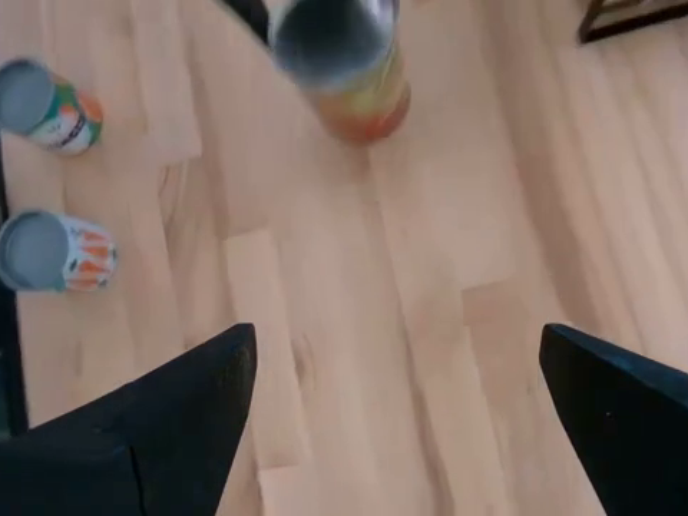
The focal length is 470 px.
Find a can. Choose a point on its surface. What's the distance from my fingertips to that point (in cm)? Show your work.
Where the fingertips would meet: at (405, 340), depth: about 10.9 cm
Can: at (36, 106), depth: about 36.8 cm
Forward = object depth - fingertip depth = 36.8 - 10.9 = 25.9 cm
Right of the fingertips: about -26.9 cm
Down from the fingertips: about -14.2 cm
Total distance = sqrt(forward^2 + right^2 + down^2) = sqrt(25.9^2 + (-26.9)^2 + (-14.2)^2) = 40.0 cm
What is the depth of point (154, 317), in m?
0.39
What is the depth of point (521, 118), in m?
0.37
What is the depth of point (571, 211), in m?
0.35
